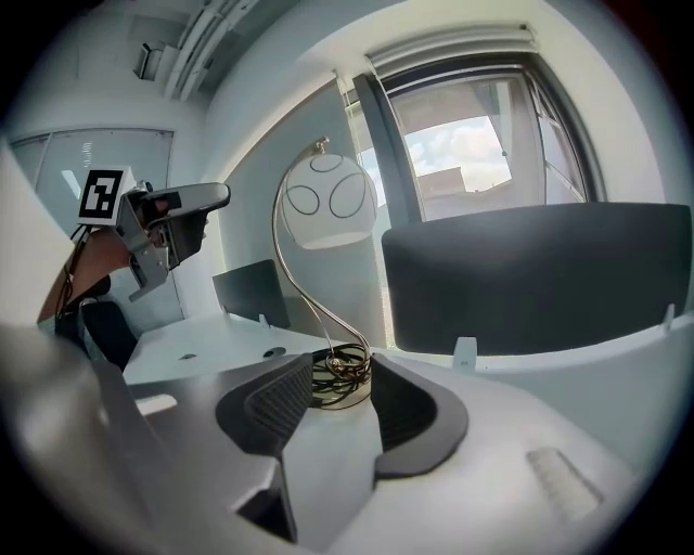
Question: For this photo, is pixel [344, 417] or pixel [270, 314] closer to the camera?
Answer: pixel [344, 417]

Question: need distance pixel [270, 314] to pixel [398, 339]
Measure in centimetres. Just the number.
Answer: 44.3

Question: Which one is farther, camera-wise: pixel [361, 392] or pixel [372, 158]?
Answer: pixel [372, 158]

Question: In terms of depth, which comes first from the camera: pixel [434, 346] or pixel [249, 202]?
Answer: pixel [434, 346]

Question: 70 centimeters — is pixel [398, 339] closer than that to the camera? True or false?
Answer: True.

